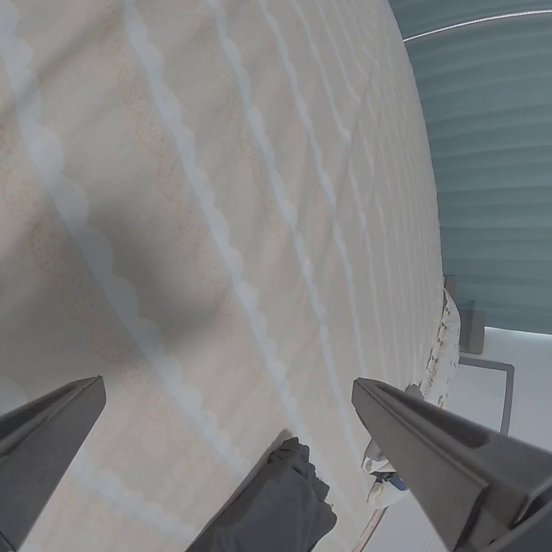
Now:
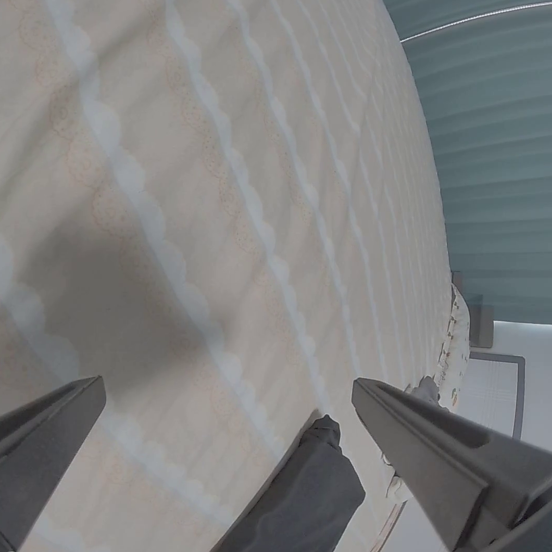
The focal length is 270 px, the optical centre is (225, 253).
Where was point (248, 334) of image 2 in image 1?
[209, 364]
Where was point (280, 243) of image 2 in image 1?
[249, 268]
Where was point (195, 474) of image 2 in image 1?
[153, 497]
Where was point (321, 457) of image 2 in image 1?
[284, 479]
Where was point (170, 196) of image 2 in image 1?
[119, 226]
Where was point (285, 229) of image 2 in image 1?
[255, 253]
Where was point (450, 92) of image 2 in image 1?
[451, 94]
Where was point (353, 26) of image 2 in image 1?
[352, 24]
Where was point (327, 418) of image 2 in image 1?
[295, 440]
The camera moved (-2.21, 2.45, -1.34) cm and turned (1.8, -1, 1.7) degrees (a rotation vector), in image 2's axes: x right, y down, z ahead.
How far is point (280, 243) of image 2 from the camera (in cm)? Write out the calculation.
Match in image 1: (249, 268)
Lens distortion: small
Corrected for the turn = (249, 268) rotated by (-1.8, 1, -1.7) degrees = (254, 276)
Parallax in y = 276 - 243 = 33 px
Pixels from centre = 276 - 253 = 23 px
Depth = (focal length * move down - pixels from centre * move ahead) / parallax = (270 * 2.45 - 23 * (-1.34)) / 33 = (661.5 - (-30.82)) / 33 = 692.32 / 33 = 21.0 cm
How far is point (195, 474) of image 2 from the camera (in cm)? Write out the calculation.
Match in image 1: (153, 497)
Lens distortion: too large to triangulate
Estimated depth ~ 15.6 cm
